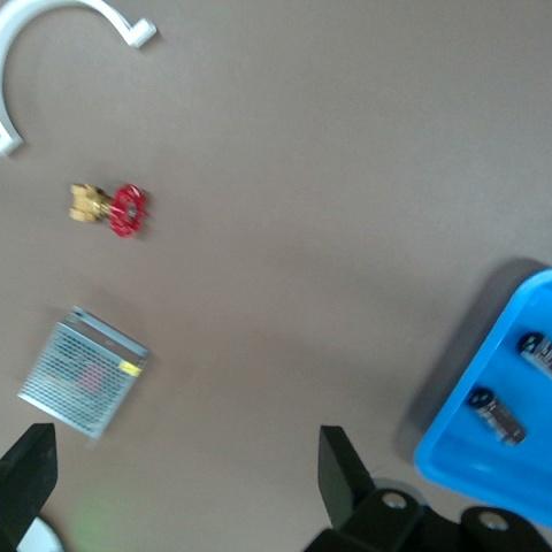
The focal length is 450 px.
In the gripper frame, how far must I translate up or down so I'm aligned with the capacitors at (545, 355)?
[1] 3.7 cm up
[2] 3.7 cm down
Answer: [2]
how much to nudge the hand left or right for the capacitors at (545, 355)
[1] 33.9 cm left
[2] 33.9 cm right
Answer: [2]
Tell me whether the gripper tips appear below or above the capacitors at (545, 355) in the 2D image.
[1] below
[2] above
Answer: [1]
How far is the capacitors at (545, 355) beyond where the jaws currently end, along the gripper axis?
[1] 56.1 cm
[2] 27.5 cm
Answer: [2]
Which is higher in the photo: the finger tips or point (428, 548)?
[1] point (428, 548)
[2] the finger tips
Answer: [2]
